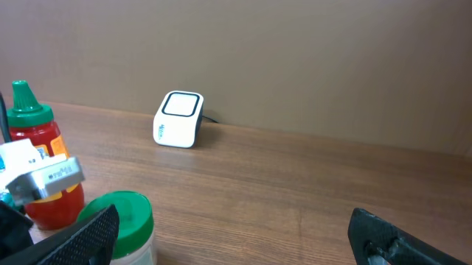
**Question:** Is the gripper going to be short of the bottle at 53,212 even after moving 27 cm in the direction it points? Yes or no?
**Answer:** no

**Question:** Is the bottle at 53,212 positioned to the left or right of the gripper in this frame?
**Answer:** left

